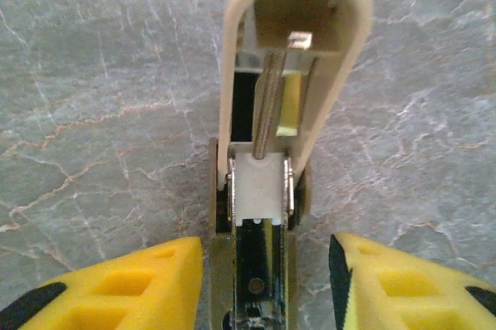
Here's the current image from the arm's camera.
Q1. For alignment with the stapler @ <260, 181>, how should the TCP move sideways and vertically in the tool frame? Answer in cm.
A1. Left: 0.1 cm, up: 2.3 cm.

